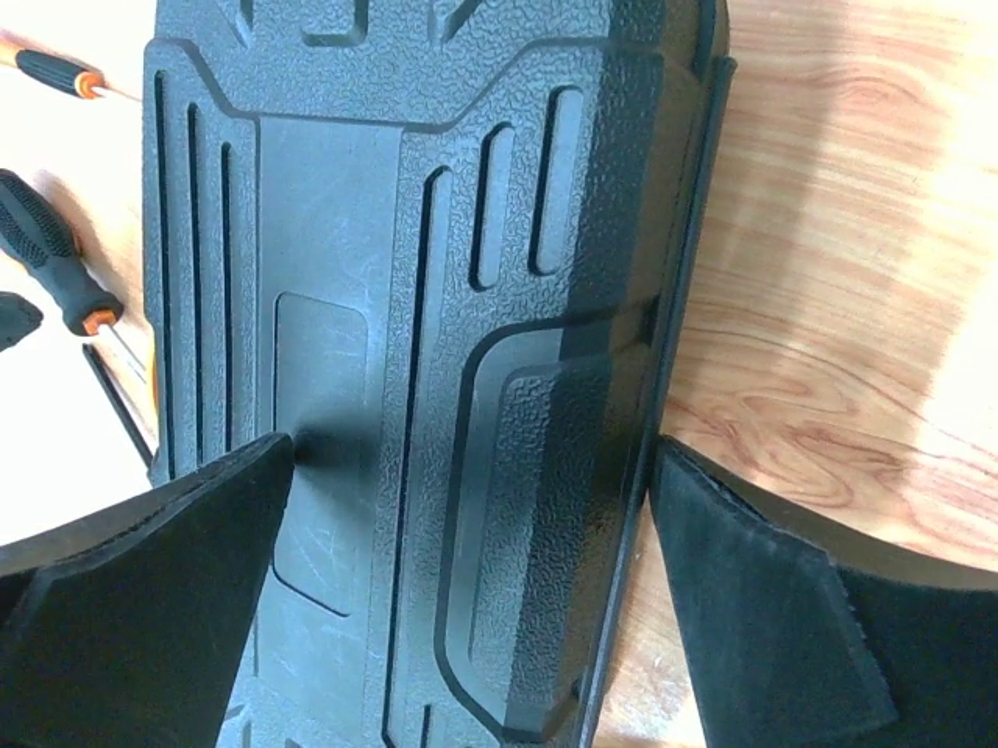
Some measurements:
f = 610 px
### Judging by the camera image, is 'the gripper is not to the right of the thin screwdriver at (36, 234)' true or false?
False

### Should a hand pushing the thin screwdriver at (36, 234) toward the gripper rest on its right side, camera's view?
No

